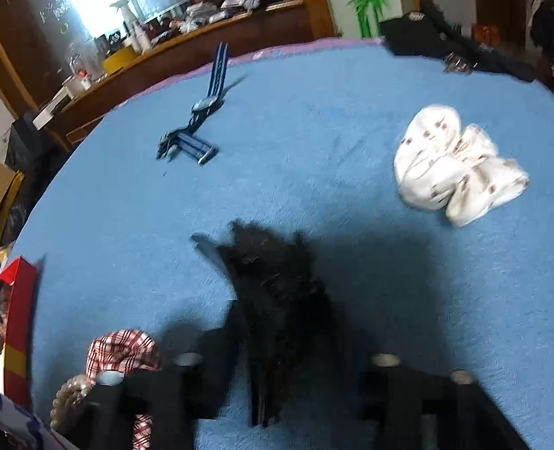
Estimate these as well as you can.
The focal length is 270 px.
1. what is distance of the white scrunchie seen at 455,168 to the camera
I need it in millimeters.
118 millimeters
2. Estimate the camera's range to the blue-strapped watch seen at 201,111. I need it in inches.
12.2 inches
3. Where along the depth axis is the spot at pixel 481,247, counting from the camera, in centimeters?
12.1 centimeters
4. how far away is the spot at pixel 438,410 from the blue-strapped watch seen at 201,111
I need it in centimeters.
35.3 centimeters
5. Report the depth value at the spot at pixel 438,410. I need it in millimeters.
56 millimeters
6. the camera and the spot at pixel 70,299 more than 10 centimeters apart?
Yes
